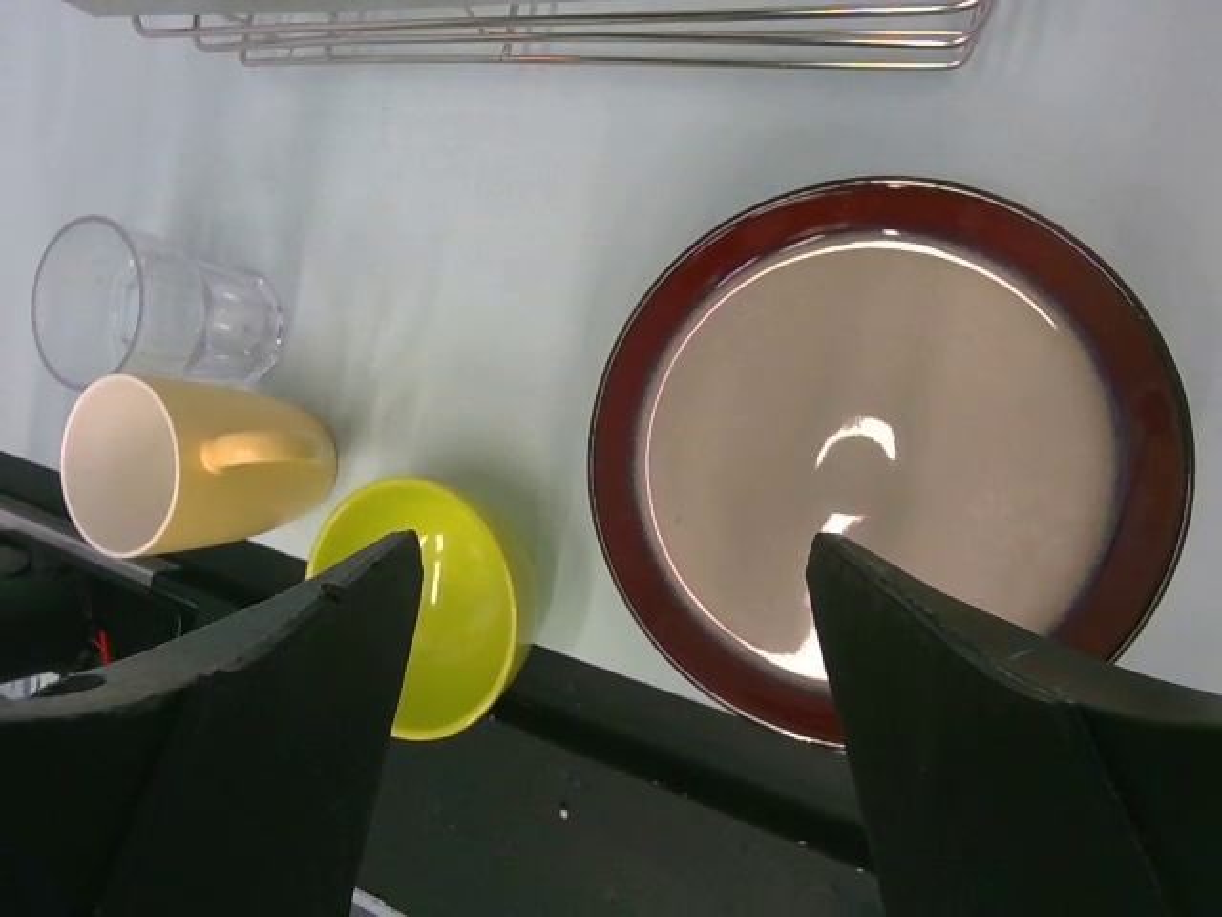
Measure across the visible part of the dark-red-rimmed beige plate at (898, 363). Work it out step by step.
Real size ≈ 20.0 cm
Edges: (600, 534), (1169, 359)
Size in pixels = √((1169 - 600)² + (534 - 359)²) = 595 px
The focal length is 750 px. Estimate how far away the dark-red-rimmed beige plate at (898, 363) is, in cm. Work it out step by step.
Depth = focal length · real size / size in pixels = 750 · 20.0 / 595 = 25.2 cm
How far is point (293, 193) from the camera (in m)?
0.418
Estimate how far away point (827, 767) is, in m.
0.301
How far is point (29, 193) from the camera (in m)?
0.517
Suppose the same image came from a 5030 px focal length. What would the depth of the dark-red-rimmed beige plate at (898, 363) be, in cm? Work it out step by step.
Depth = focal length · real size / size in pixels = 5030 · 20.0 / 595 = 169.1 cm
